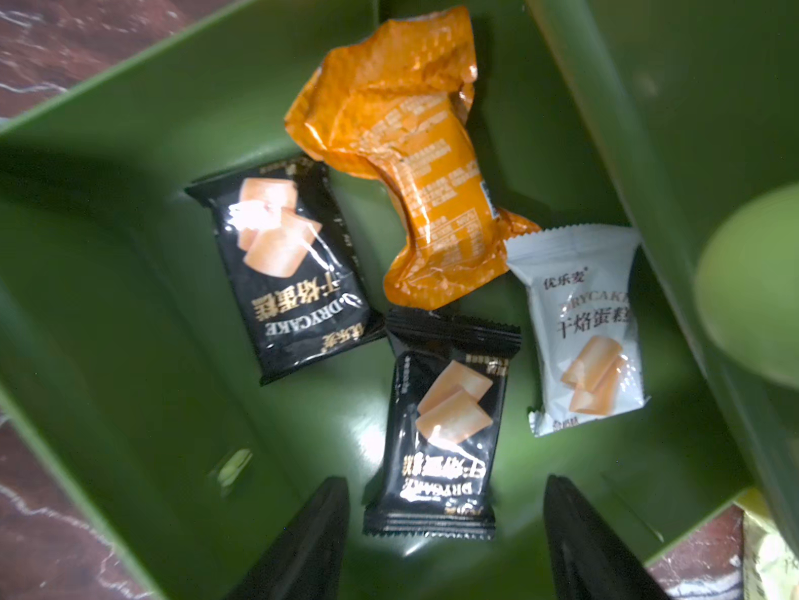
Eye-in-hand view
Input: If the white packet near (573,262) is dragged toward the orange packet near (377,115), which side of the white packet near (573,262) trails, left or right?
Output: right
Input: Scanning the image from right to left, is the white packet near (573,262) passed before the orange packet near (377,115)?
Output: yes
